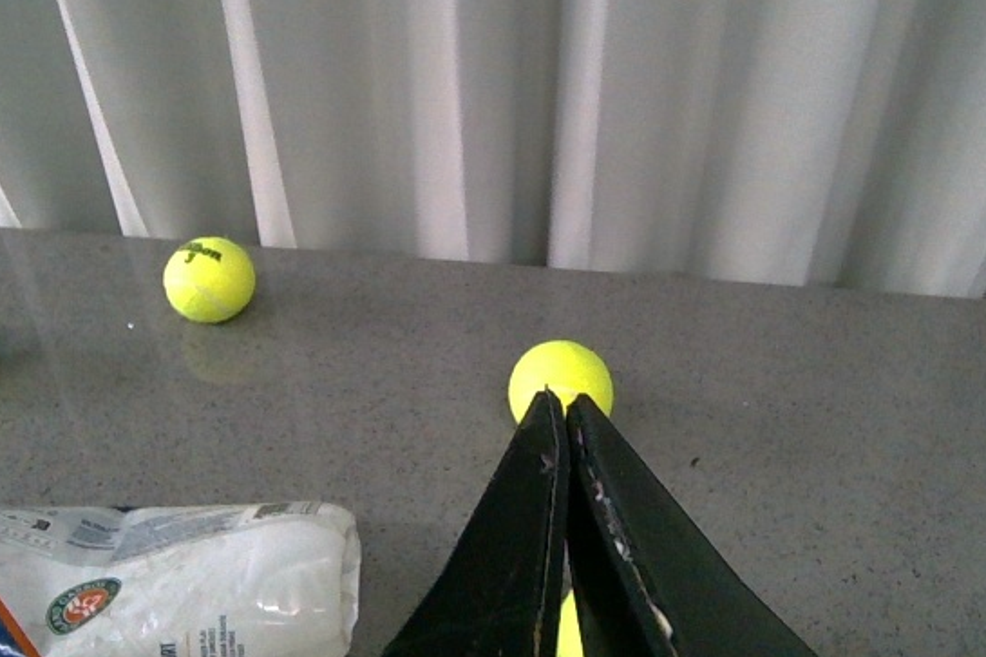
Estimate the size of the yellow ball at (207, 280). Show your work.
Actual size ≈ 6.8 cm
Edge pixels: (163, 280), (254, 280)
Size in pixels = 254 - 163 = 91 px
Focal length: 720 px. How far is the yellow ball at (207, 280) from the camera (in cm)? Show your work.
Depth = focal length * actual size / size in pixels = 720 * 6.8 / 91 = 53.8 cm
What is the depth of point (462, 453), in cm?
46.9
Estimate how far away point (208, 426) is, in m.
0.489
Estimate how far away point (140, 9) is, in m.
0.598
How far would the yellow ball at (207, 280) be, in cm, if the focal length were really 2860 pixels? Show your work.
Depth = focal length * actual size / size in pixels = 2860 * 6.8 / 91 = 213.7 cm
